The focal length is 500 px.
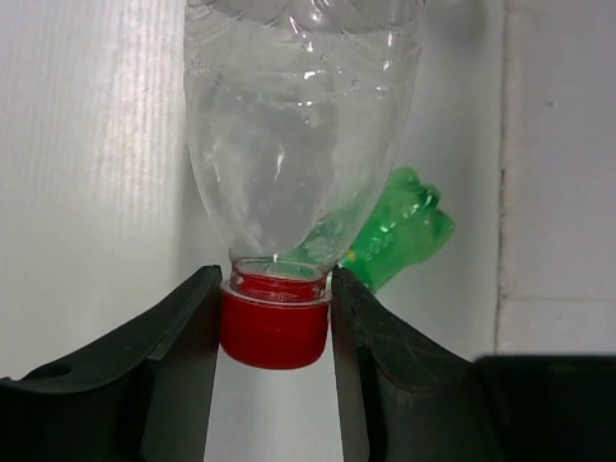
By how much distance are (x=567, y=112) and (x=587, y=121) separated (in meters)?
0.022

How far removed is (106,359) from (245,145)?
0.064m

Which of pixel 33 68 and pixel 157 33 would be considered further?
pixel 157 33

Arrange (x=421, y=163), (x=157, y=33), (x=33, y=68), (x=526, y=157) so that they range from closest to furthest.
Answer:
(x=33, y=68)
(x=157, y=33)
(x=421, y=163)
(x=526, y=157)

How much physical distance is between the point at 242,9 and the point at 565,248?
387 millimetres

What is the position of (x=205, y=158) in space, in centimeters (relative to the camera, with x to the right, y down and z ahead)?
(-2.7, -1.9, 12.9)

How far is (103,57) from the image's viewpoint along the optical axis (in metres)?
0.319

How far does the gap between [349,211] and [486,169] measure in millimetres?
306

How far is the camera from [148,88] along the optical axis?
0.327 m

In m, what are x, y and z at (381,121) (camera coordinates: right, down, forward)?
(0.019, -0.029, 0.131)

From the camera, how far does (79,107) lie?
0.314 metres

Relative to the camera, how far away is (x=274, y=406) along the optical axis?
34.8 centimetres

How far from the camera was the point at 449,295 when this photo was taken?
0.392 meters

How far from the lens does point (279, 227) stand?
130mm

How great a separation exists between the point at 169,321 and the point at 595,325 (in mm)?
429

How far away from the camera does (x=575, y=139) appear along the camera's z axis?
1.400 ft

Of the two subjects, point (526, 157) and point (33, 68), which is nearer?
point (33, 68)

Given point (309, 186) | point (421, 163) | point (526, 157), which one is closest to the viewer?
point (309, 186)

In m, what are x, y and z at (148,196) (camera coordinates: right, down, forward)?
(-0.106, -0.023, 0.326)

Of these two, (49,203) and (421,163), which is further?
(421,163)

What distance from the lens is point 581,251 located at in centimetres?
42.5

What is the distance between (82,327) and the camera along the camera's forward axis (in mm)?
312

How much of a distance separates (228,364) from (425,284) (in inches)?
6.28
